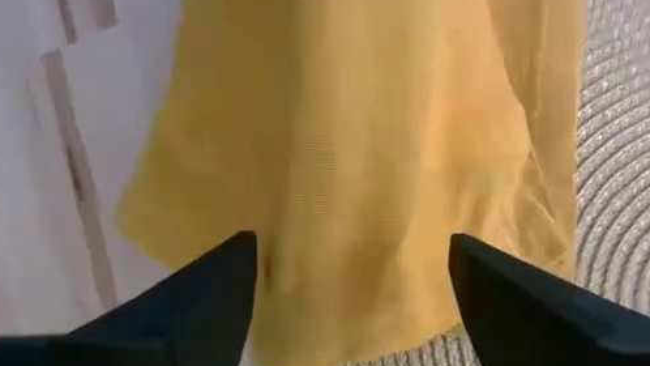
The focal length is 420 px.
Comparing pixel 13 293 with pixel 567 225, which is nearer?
pixel 567 225

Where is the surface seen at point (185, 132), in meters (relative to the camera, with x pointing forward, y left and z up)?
(0.182, 0.061, 0.022)

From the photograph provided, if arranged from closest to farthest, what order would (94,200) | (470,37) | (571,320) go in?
(571,320), (470,37), (94,200)

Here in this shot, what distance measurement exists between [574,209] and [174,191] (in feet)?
0.535

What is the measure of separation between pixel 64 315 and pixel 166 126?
0.096 metres

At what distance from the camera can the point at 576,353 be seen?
0.063m

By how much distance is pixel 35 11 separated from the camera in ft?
0.640

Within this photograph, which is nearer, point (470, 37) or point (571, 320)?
point (571, 320)

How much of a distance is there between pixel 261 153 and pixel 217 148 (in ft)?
0.066

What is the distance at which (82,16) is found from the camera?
0.192 m

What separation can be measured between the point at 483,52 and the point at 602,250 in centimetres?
8.8

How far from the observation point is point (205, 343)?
6.9 centimetres

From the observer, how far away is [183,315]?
0.205 ft

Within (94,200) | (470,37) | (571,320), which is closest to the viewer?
(571,320)

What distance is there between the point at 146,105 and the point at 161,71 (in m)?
0.016

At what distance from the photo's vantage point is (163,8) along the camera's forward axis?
0.617ft

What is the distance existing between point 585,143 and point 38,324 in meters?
0.245

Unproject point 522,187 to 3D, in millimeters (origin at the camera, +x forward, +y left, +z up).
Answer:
(166, -77, -2)

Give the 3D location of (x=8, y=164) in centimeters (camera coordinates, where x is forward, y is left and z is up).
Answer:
(19.2, 14.8, 0.9)

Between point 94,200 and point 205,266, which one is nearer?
point 205,266

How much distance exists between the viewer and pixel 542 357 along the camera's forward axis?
70mm

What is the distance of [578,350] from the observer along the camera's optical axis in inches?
2.46

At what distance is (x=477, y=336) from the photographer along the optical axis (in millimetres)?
92
